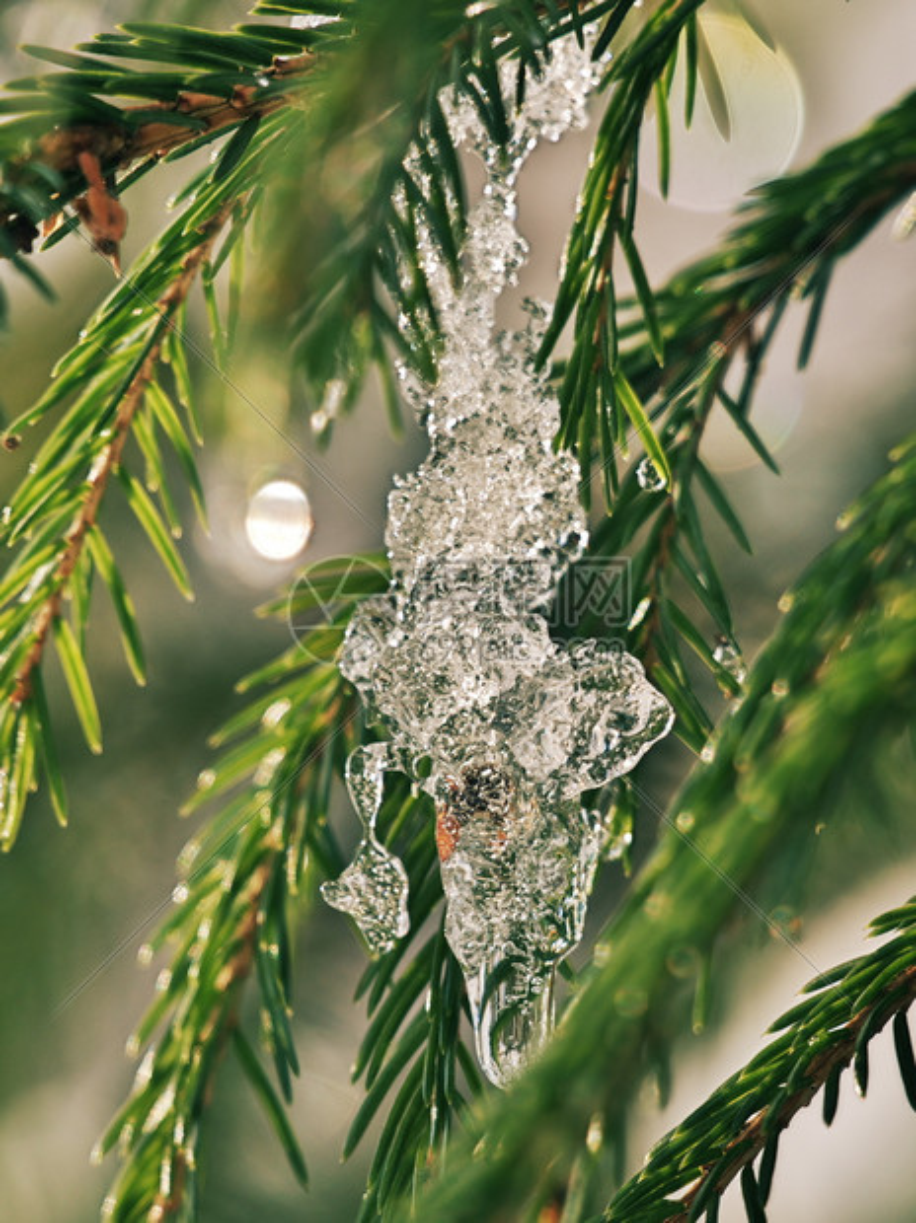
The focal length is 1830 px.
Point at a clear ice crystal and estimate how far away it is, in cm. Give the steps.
Pixel: (496, 640)
Edges: (496, 1081), (567, 40)
Span in pixels = sqrt((567 - 496)**2 + (1081 - 40)**2) = 1043 px
Real span ~ 10.9 cm
Depth = focal length * real span / span in pixels = 1830 * 10.9 / 1043 = 19.1 cm
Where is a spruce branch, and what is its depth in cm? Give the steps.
Pixel: (109, 460)
Edges: (14, 705), (224, 208)
Span in pixels = sqrt((224 - 14)**2 + (705 - 208)**2) = 540 px
Real span ~ 5.9 cm
Depth = focal length * real span / span in pixels = 1830 * 5.9 / 540 = 20.0 cm
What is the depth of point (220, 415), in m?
0.128
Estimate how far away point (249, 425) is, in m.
0.129
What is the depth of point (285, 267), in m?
0.125
